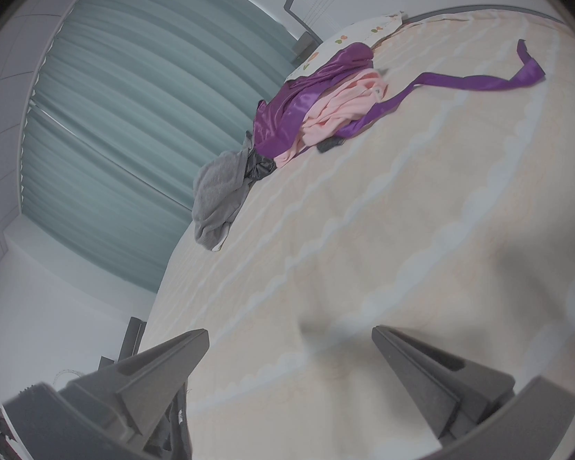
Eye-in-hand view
Seen from the camera, point (x=189, y=123) lies at a depth of 47.6 in.
Point (x=224, y=249) sits 13.4 in from the camera.
Between point (x=304, y=137) and point (x=199, y=198), the one lying at greater depth is point (x=199, y=198).
From point (x=304, y=137) to point (x=171, y=181) it is 62.9 in.
Straight-line distance, point (x=199, y=198) to point (x=157, y=205): 62.0 in.
Relative to the camera, point (x=157, y=205) sits at a depth of 60.1 in.
Measured point to point, point (x=224, y=249) and point (x=330, y=263) are 10.2 in apart.
The picture puts point (x=171, y=181) at a depth of 56.3 in.
